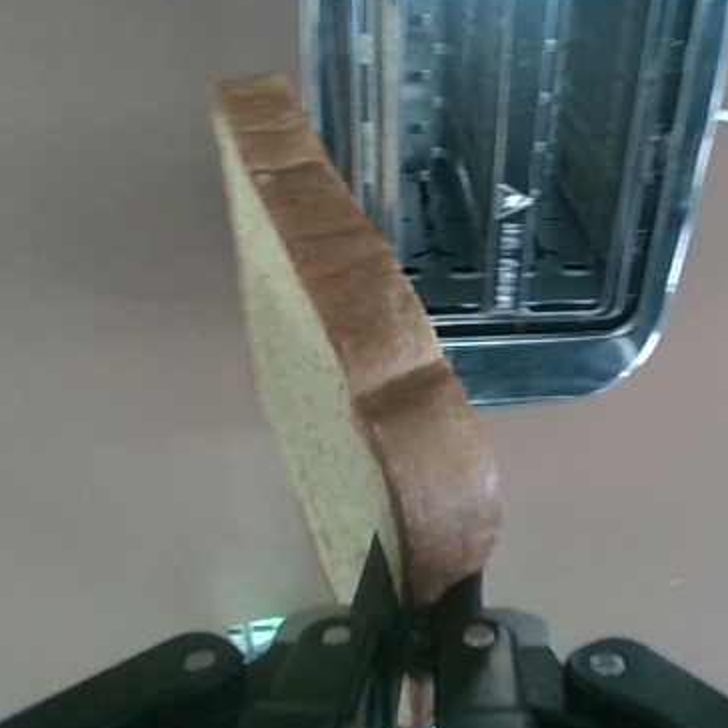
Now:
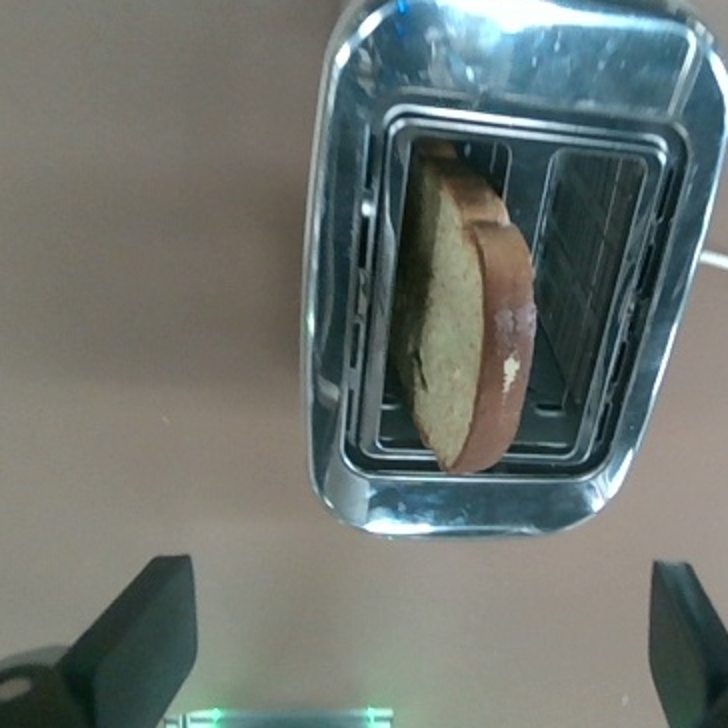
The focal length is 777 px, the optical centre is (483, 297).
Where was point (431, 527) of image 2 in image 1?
hidden
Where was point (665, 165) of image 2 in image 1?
out of view
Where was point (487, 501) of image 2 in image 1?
[519, 365]
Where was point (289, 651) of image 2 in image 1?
hidden
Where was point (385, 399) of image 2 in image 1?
[405, 264]
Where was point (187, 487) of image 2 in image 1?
[221, 399]
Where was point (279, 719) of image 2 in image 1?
hidden
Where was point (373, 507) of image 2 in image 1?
hidden
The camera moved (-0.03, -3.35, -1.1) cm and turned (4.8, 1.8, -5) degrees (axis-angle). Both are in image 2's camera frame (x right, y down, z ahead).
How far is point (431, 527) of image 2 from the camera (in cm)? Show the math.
Same point in image 1: hidden, so can't triangulate
Depth ≈ 35.6 cm
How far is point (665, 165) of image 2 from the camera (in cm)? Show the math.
Same point in image 1: out of view, so can't triangulate
Depth ≈ 29.1 cm
